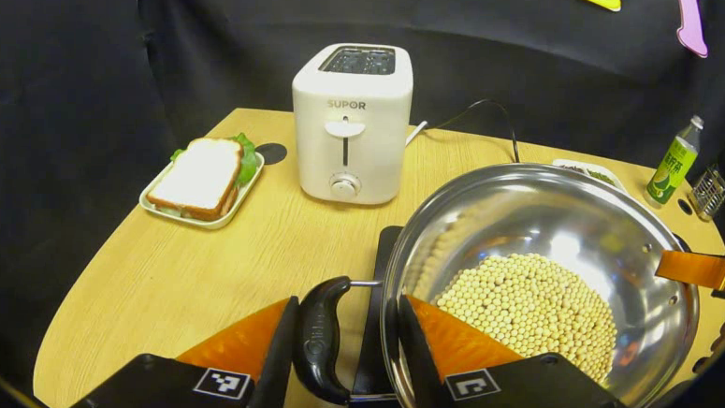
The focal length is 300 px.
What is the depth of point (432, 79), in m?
0.54
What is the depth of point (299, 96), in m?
0.26
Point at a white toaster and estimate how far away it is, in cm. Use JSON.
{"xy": [354, 83], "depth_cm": 25.6}
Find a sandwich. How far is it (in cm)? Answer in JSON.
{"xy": [195, 191], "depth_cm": 28.4}
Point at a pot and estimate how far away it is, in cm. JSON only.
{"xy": [507, 210], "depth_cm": 22.0}
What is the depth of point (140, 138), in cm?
51.3
